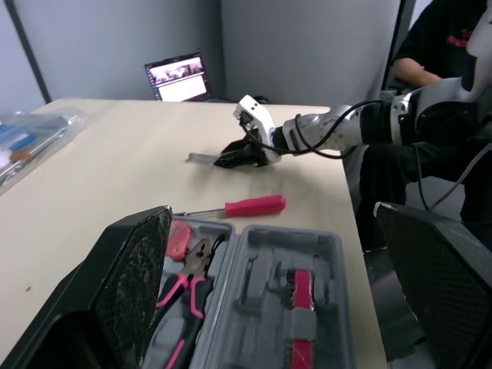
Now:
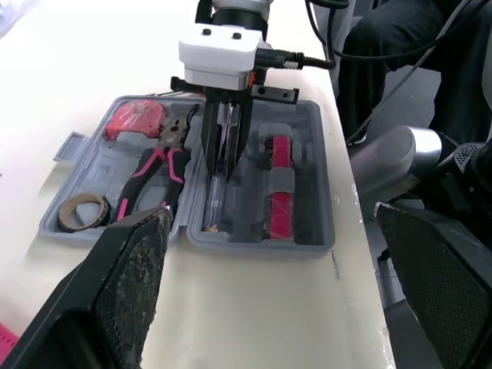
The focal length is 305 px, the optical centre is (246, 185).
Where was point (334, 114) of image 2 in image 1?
[356, 245]
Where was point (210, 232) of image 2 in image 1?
out of view
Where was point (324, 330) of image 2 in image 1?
out of view
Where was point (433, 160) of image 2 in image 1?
hidden
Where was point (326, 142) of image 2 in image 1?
[348, 277]
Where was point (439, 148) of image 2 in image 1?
hidden
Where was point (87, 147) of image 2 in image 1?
hidden
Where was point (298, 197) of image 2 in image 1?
[319, 344]
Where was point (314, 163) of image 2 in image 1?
[335, 304]
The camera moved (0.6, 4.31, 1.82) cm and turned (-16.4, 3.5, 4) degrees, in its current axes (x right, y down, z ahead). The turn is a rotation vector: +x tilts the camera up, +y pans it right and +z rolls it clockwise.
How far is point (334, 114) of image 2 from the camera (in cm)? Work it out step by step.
Same point in image 1: (356, 245)
Lens distortion: small
Without the rotation = (356, 245) rotated by (16.4, -3.5, -4) degrees = (335, 150)
Shift in y = 150 - 114 = 36 px
Pixels from centre = 150 - 185 = -35 px
Depth = (focal length * move down - pixels from centre * move ahead) / shift = (305 * 4.31 - (-35) * 1.82) / 36 = (1314.55 - (-63.7)) / 36 = 1378.25 / 36 = 38.3 cm
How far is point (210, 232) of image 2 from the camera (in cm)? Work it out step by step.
Same point in image 1: out of view, so can't triangulate
Depth by eye ≈ 24.5 cm
